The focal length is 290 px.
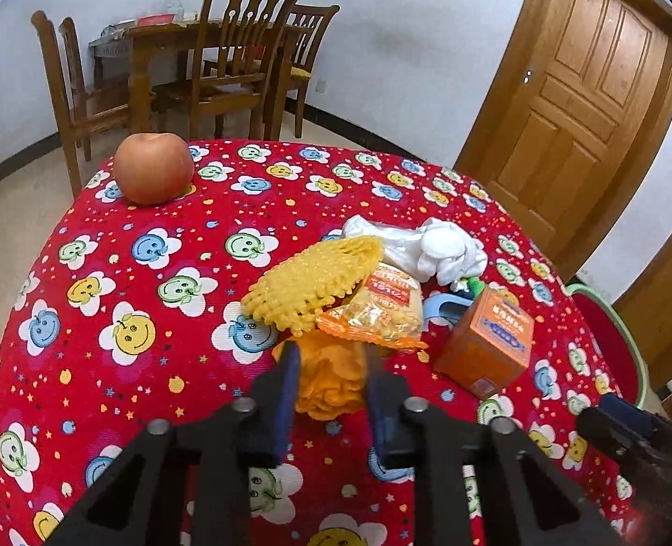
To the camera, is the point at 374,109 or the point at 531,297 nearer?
the point at 531,297

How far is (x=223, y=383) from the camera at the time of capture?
0.133 m

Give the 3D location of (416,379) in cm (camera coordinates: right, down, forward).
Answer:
(4.8, 6.3, 15.9)

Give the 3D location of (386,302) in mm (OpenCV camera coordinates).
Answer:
(23, 14, 132)

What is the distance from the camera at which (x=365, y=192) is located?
0.294m

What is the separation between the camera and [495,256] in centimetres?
27.5

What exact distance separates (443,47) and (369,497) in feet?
5.964

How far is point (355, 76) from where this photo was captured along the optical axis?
159.0cm

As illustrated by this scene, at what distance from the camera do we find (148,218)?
0.646 ft

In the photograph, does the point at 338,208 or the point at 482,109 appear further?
the point at 482,109

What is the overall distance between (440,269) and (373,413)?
0.446ft

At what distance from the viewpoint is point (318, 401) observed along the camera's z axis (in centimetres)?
10.6

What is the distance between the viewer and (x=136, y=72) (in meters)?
0.613

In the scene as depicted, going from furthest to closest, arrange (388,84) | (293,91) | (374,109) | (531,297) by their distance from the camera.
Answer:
(293,91) → (374,109) → (388,84) → (531,297)

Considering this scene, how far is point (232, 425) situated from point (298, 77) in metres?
1.666

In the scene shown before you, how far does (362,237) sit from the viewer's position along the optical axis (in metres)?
0.171

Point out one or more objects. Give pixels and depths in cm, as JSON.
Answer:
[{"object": "red tablecloth", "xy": [150, 341], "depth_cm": 13.5}]

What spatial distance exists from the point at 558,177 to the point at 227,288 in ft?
6.137
